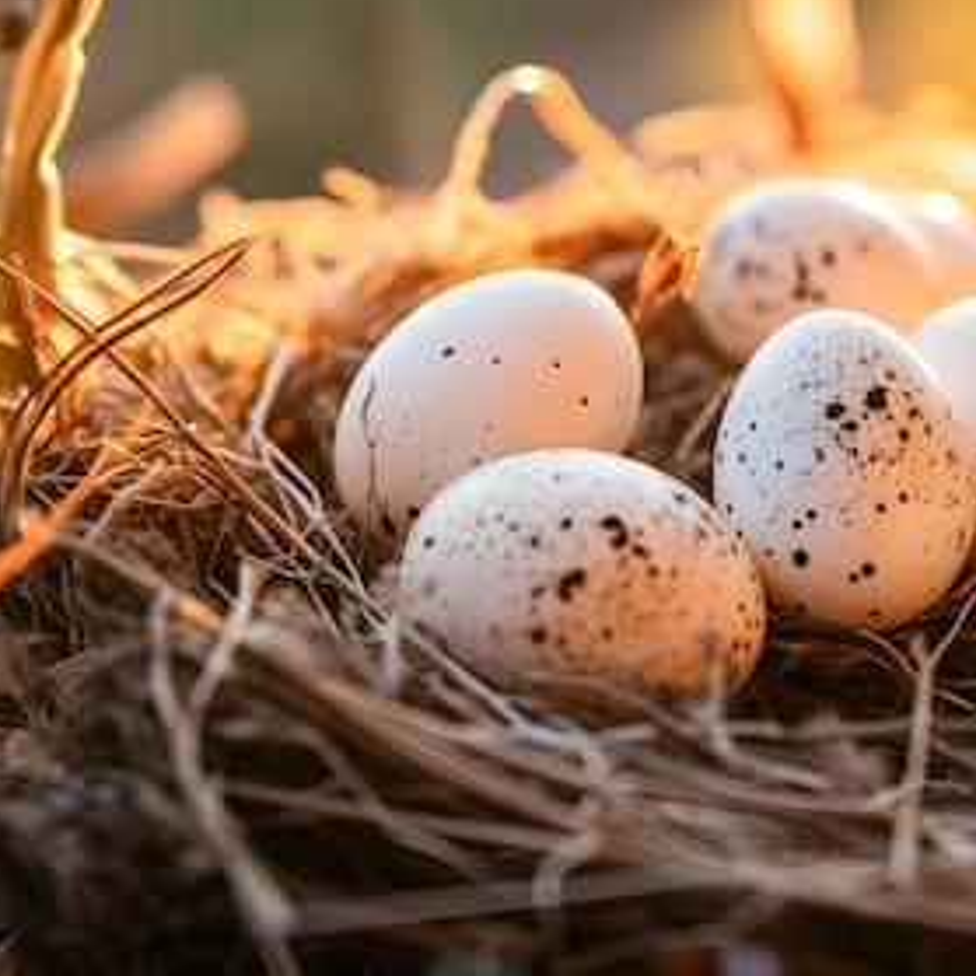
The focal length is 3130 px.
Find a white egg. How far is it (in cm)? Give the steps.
Pixel: (582, 575)
Endpoints: (407, 543), (764, 610)
Size in the image = √((764 − 407)² + (610 − 543)²) = 363 px
Physical size ≈ 3.4 cm
Distance from the camera = focal length × physical size ÷ size in the image = 3130 × 3.4 ÷ 363 = 29.3 cm
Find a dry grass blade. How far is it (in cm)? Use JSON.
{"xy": [54, 71], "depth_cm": 32.2}
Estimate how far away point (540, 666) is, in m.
0.29
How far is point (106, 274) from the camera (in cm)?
34.7
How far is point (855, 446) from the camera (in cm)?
31.2
